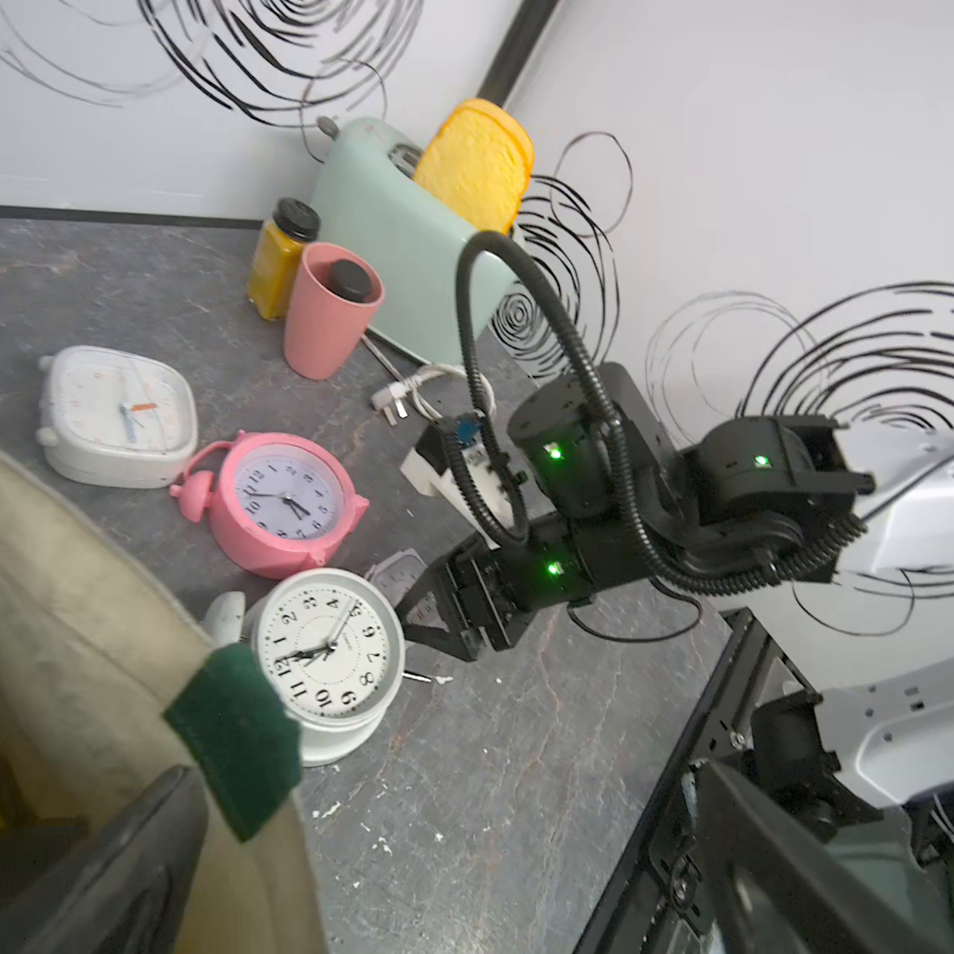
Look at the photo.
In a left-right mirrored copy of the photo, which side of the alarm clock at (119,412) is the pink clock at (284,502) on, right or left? left
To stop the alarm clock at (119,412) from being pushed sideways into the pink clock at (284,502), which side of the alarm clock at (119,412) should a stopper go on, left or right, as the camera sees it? right
